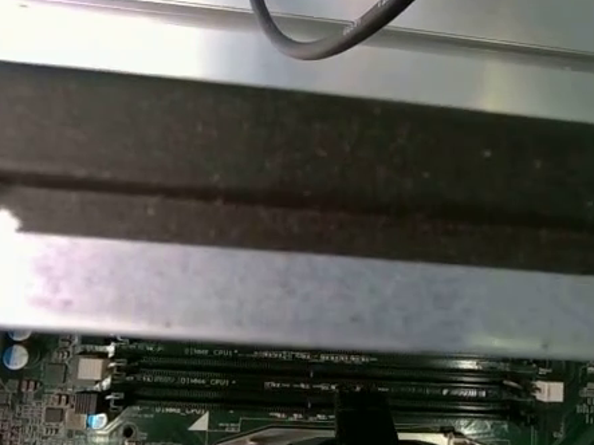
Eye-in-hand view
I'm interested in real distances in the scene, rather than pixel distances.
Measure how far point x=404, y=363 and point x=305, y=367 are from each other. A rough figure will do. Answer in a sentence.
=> The 3D distance between point x=404, y=363 and point x=305, y=367 comes to 4 centimetres.
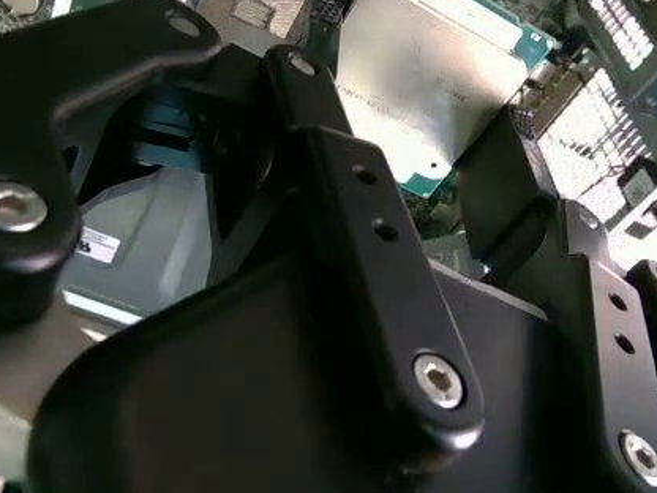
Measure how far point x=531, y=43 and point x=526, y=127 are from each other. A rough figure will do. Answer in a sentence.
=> The 3D distance between point x=531, y=43 and point x=526, y=127 comes to 2 centimetres.
